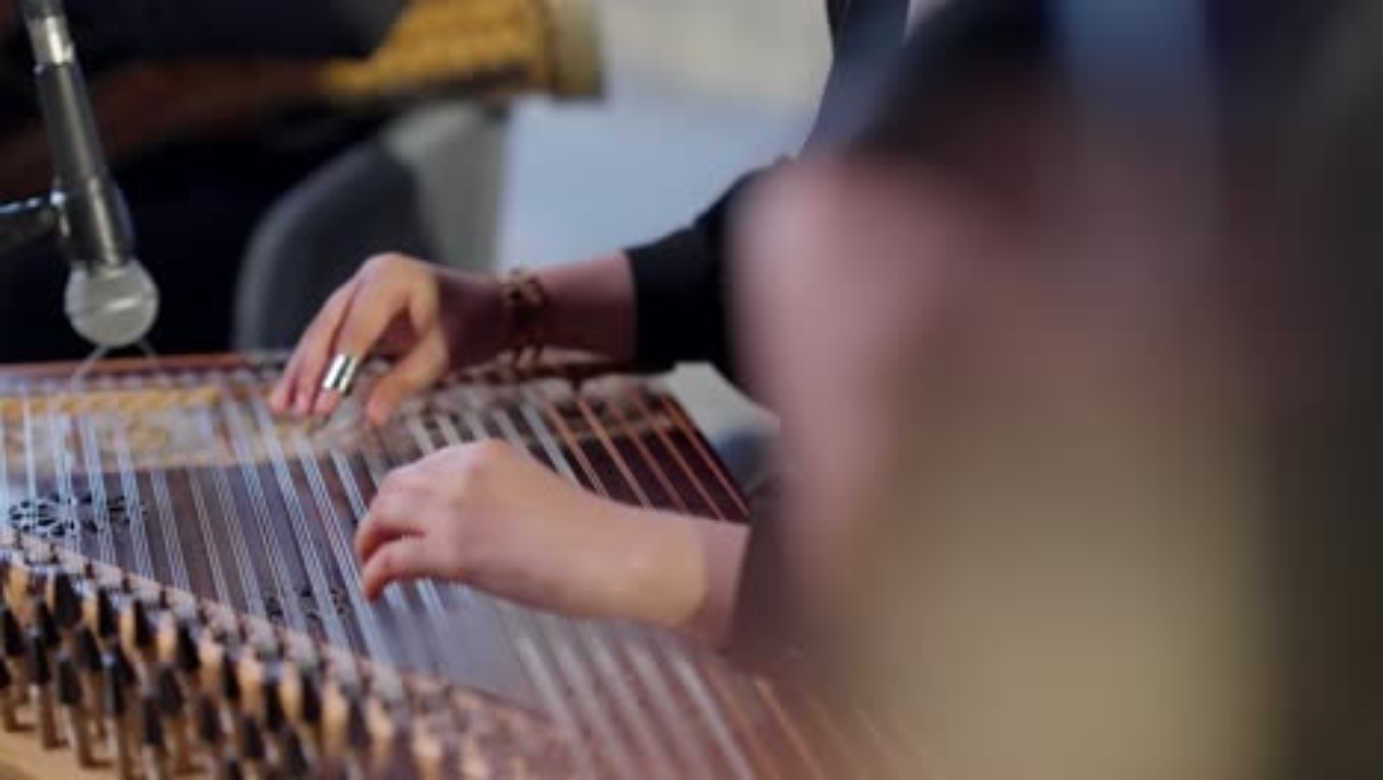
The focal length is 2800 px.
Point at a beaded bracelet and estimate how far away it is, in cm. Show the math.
Position in the image: (524, 314)
Edge pixels: (521, 270), (533, 361)
Apparent span = √((533 - 521)² + (361 - 270)²) = 92 px
Real span ≈ 6.0 cm
Distance from the camera = focal length × real span / apparent span = 2800 × 6.0 / 92 = 182.6 cm
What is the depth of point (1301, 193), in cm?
121.9
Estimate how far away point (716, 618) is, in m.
1.404
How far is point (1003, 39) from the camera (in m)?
1.221
